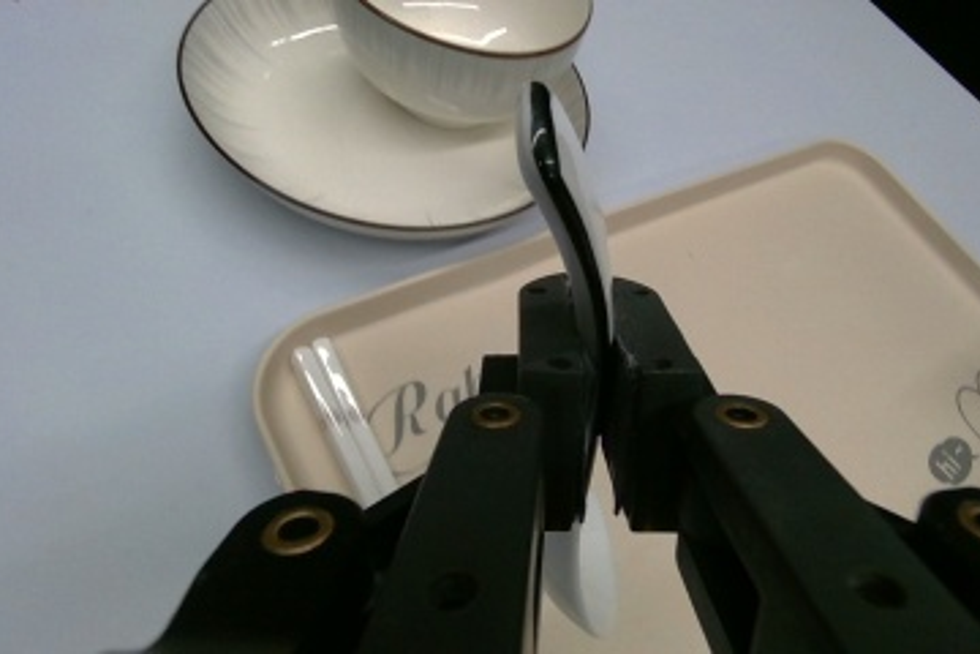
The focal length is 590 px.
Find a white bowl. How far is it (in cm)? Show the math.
Location: (450, 55)
Opposite edges: (357, 64), (570, 64)
Size in the image = 570 - 357 = 213 px
True size ≈ 9.0 cm
Distance = focal length × true size / size in the image = 590 × 9.0 / 213 = 24.9 cm
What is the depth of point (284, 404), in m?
0.209
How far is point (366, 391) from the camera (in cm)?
22.2
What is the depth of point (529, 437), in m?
0.072
